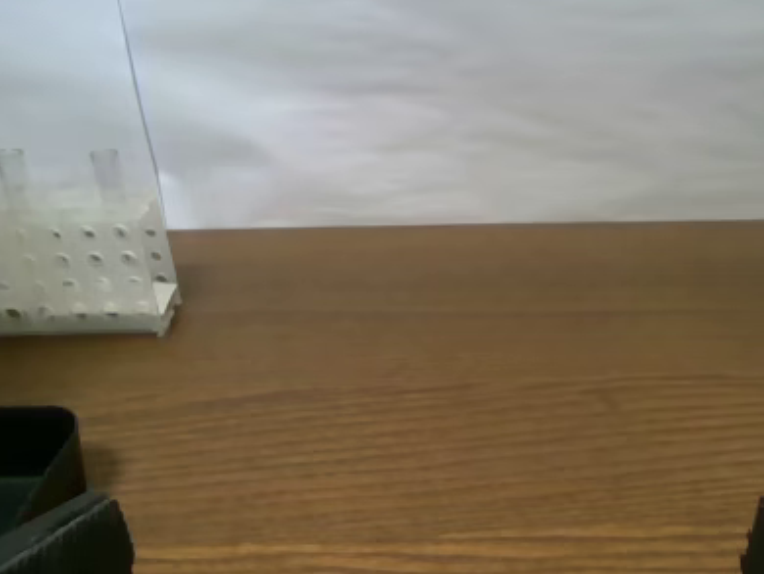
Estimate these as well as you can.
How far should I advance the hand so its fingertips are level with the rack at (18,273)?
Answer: 32.7 cm
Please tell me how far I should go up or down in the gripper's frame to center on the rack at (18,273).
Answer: down 9.5 cm
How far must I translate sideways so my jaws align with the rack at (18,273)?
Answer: left 29.2 cm
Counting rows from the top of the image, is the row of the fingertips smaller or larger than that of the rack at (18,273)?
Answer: larger
